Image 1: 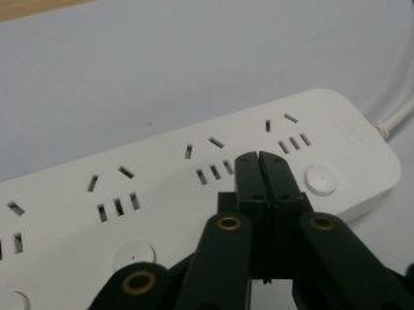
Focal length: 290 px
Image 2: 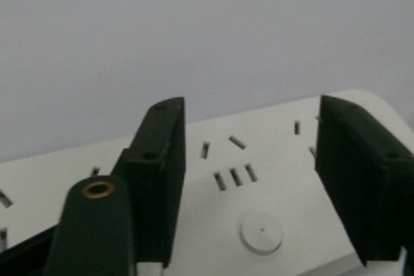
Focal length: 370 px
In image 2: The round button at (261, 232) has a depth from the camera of 12 centimeters.
